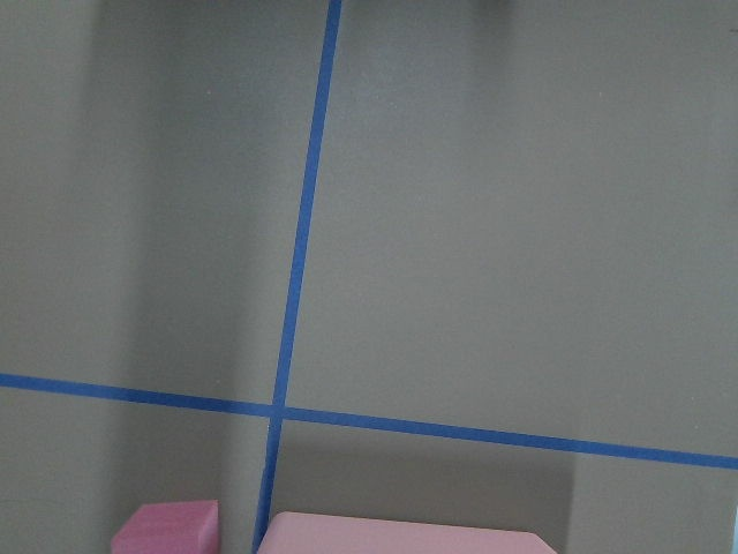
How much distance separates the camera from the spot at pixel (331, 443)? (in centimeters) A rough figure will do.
43 cm
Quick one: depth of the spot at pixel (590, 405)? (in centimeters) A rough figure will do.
45 cm
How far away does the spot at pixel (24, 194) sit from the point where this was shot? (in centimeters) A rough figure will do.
42 cm
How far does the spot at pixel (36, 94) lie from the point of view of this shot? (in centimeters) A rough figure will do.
42 cm
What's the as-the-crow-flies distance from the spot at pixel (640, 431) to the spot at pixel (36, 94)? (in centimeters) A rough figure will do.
57 cm
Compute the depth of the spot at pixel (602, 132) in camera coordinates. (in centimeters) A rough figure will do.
45 cm
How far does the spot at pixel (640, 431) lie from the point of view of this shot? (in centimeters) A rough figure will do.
45 cm
